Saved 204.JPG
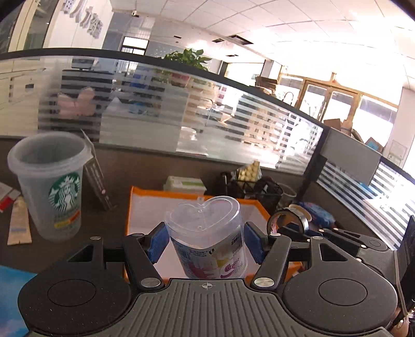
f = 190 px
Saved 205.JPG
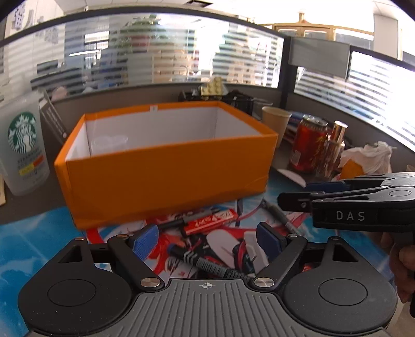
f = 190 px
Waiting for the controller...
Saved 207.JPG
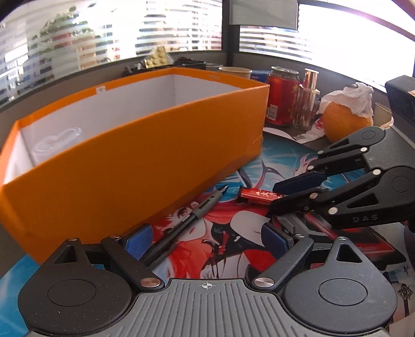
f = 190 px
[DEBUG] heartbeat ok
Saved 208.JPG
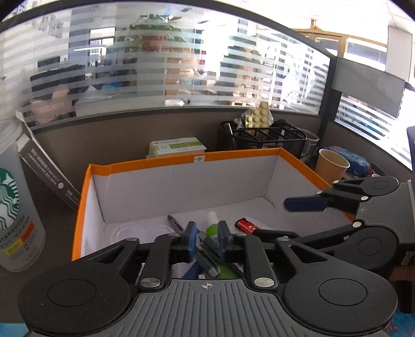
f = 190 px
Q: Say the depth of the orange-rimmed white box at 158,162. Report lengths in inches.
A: About 9.1 in.
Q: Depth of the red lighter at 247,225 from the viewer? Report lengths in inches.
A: Depth: 9.5 in.
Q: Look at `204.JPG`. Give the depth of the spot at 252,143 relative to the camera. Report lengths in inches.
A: Roughly 21.9 in.
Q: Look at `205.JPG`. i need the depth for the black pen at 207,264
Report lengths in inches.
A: The depth is 7.4 in.
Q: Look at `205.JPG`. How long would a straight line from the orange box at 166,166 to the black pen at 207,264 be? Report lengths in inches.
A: I'd say 4.5 in.
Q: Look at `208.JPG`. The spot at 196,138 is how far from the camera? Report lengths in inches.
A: The depth is 14.9 in.
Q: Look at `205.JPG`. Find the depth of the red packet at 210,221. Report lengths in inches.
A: 9.5 in from the camera.
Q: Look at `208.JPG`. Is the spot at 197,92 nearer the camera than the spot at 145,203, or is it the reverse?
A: The spot at 145,203 sits closer.
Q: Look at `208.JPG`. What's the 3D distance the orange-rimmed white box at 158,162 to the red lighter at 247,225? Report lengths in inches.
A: I'd say 5.4 in.
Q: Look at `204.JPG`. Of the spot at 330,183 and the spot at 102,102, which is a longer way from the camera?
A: The spot at 330,183 is the more distant one.
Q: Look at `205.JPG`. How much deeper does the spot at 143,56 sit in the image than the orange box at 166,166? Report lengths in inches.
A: by 7.3 in
